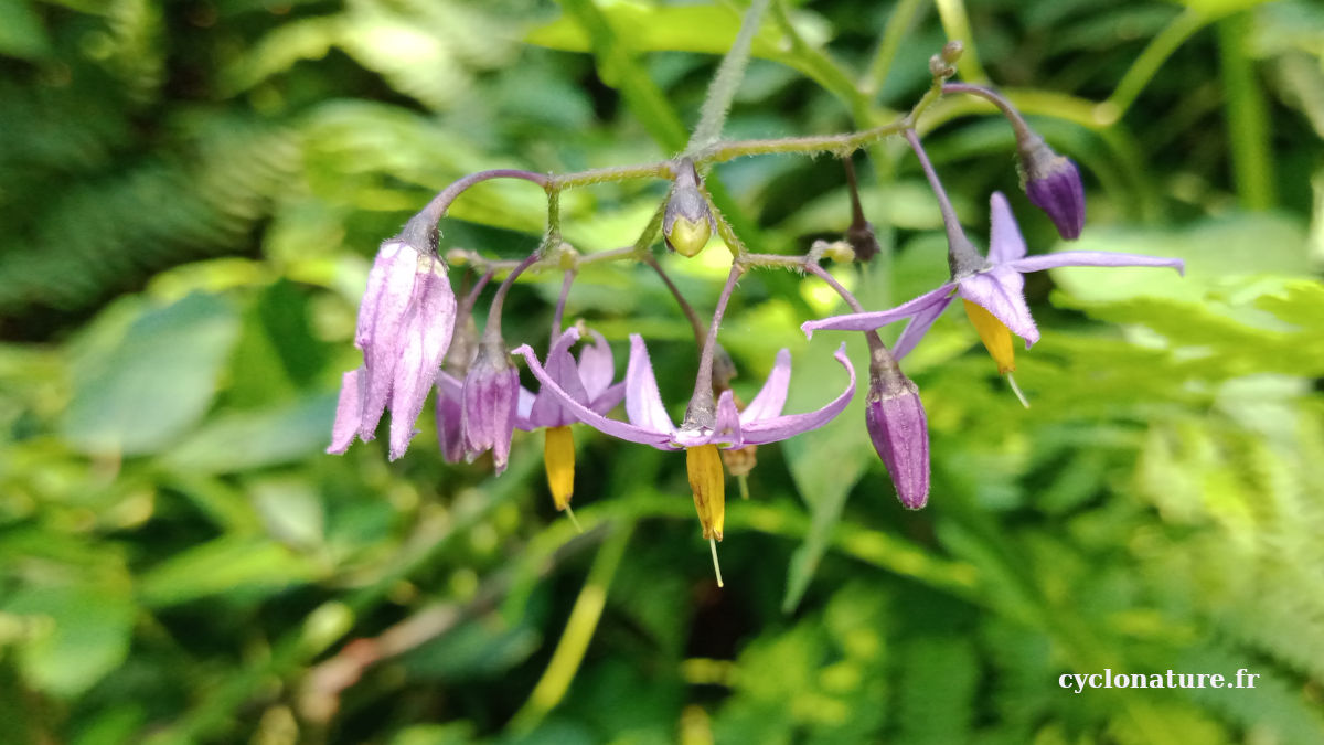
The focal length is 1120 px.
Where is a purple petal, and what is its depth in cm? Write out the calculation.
Position in the image: (419, 349)
Edges: (396, 457), (438, 262)
Apparent span = sqrt((438 - 396)^2 + (457 - 262)^2) = 199 px
Real span: about 1.1 cm
Distance = focal length * real span / apparent span = 1120 * 1.1 / 199 = 6.2 cm
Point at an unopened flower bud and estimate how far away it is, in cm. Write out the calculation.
Position in the image: (396, 338)
Edges: (370, 439), (428, 216)
Apparent span = sqrt((428 - 370)^2 + (439 - 216)^2) = 230 px
Real span: about 1.2 cm
Distance = focal length * real span / apparent span = 1120 * 1.2 / 230 = 5.8 cm
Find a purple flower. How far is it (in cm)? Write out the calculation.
Position in the image: (985, 285)
Edges: (805, 333), (1178, 258)
Apparent span = sqrt((1178 - 805)^2 + (333 - 258)^2) = 380 px
Real span: about 2.0 cm
Distance = focal length * real span / apparent span = 1120 * 2.0 / 380 = 5.9 cm
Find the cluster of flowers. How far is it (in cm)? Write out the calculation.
Position in the image: (713, 414)
Edges: (342, 387), (1176, 262)
Apparent span = sqrt((1176 - 342)^2 + (387 - 262)^2) = 843 px
Real span: about 4.6 cm
Distance = focal length * real span / apparent span = 1120 * 4.6 / 843 = 6.1 cm
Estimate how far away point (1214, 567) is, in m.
0.091
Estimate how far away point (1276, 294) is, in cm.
6.7
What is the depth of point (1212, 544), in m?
0.092
